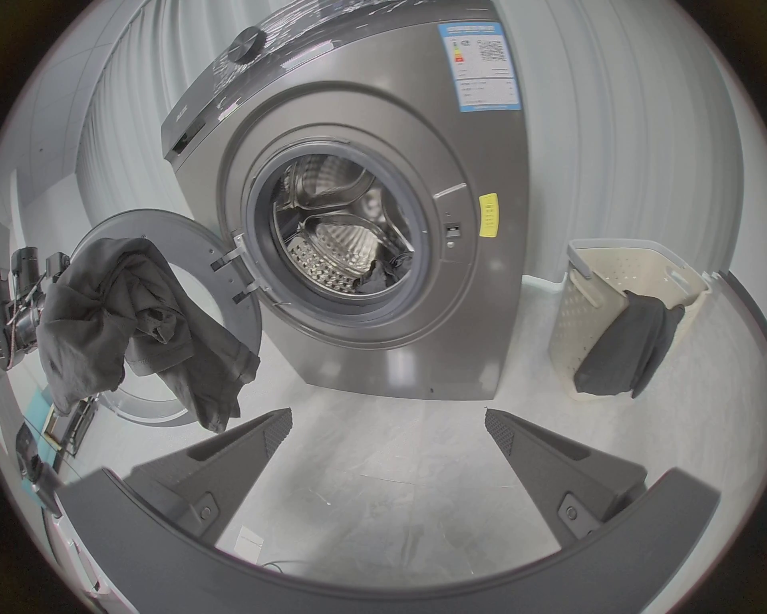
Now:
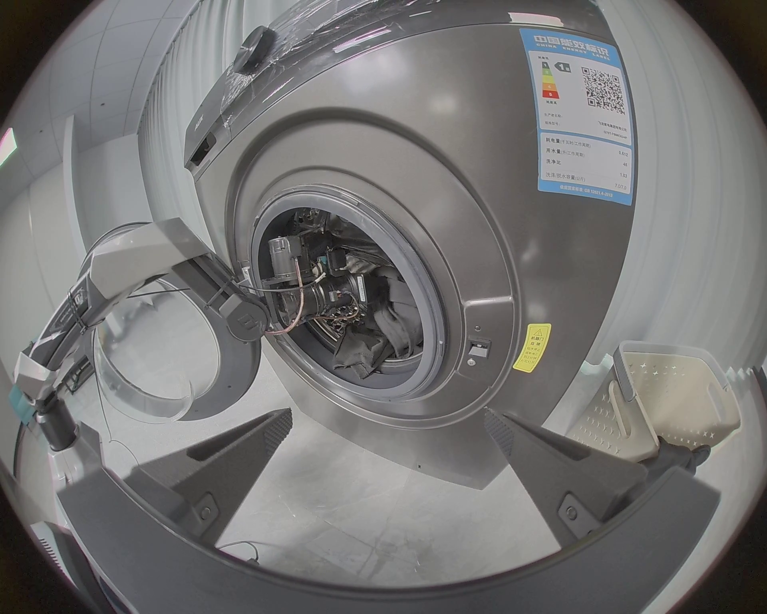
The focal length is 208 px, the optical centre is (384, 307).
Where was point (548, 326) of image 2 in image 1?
[494, 195]
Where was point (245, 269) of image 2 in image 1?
[237, 237]
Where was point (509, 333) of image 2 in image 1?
[471, 211]
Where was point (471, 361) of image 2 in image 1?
[450, 243]
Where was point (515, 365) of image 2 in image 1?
[481, 232]
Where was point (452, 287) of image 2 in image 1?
[423, 187]
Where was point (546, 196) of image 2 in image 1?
[467, 114]
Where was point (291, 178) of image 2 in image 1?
[287, 138]
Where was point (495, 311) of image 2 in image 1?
[456, 196]
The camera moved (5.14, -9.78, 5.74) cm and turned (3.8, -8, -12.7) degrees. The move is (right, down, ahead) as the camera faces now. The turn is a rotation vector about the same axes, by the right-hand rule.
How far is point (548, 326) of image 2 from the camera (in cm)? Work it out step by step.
In image 1: (494, 195)
Lens distortion: too large to triangulate
Depth by eye ≈ 13.7 cm
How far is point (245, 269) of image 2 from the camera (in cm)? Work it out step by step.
In image 1: (237, 237)
Lens distortion: too large to triangulate
Depth by eye ≈ 33.4 cm
